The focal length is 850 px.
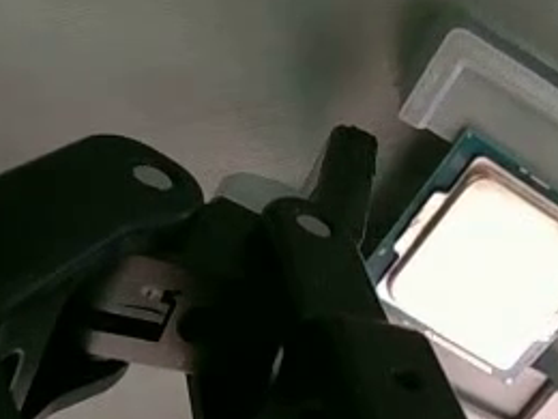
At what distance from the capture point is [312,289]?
101mm

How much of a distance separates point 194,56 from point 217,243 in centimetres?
4.9

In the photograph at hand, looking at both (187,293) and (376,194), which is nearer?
(187,293)

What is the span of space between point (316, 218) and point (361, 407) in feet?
0.130

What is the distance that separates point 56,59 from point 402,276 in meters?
0.070

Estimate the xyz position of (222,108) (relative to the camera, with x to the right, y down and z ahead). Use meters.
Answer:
(-0.009, -0.017, 0.155)

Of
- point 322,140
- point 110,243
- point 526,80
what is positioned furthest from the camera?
point 322,140

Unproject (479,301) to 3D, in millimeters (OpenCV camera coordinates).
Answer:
(35, 16, 147)

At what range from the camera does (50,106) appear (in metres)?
0.161

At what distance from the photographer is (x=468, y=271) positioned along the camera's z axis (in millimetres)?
145

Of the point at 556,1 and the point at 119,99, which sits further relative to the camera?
the point at 119,99

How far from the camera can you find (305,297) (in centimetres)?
9.9

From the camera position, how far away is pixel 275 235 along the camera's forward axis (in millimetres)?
110

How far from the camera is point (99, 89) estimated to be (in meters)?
0.157

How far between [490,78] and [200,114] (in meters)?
0.052

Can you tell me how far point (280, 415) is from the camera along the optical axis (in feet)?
0.320

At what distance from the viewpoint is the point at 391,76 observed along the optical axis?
0.483 feet

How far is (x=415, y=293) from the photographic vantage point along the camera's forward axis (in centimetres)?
14.9

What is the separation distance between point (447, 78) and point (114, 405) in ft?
0.340

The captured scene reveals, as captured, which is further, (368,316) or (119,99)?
(119,99)

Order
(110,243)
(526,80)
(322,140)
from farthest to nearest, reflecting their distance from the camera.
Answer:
(322,140) → (526,80) → (110,243)

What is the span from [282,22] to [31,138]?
51 millimetres

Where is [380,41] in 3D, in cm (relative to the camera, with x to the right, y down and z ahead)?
(1.7, -2.8, 14.5)
